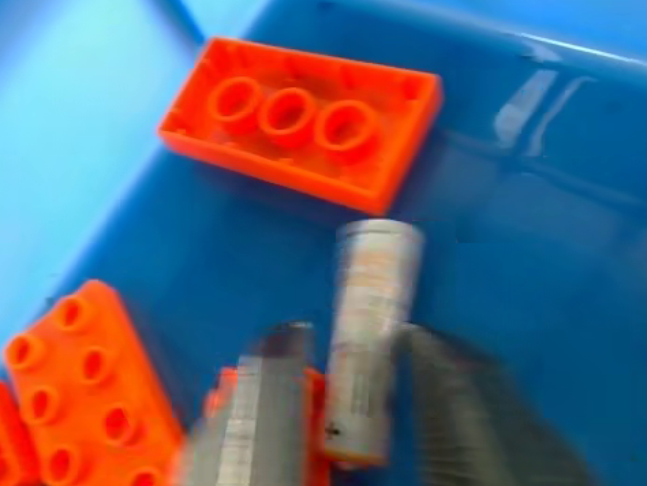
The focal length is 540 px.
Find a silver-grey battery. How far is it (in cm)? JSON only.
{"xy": [380, 250], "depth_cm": 10.5}
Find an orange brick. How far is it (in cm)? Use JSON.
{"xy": [97, 414], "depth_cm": 11.6}
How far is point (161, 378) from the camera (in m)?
0.121
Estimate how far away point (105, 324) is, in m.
0.125
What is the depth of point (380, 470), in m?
0.103
